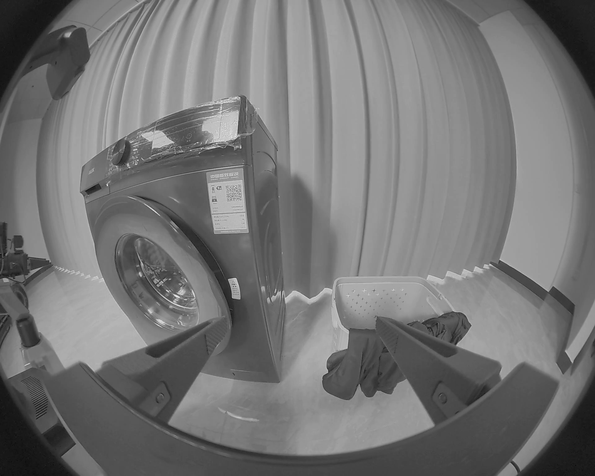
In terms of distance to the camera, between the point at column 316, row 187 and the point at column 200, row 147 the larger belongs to the point at column 316, row 187.
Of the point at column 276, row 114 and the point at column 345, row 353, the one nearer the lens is the point at column 345, row 353.
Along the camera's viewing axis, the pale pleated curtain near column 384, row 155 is 28.2 in out.
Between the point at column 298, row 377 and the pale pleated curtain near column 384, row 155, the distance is 42.8 in.
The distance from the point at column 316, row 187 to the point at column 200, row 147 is 23.3 in.
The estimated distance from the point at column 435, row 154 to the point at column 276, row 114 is 36.6 in.
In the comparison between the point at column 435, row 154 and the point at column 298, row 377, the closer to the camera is the point at column 298, row 377.
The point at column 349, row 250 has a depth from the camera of 34.5 in.
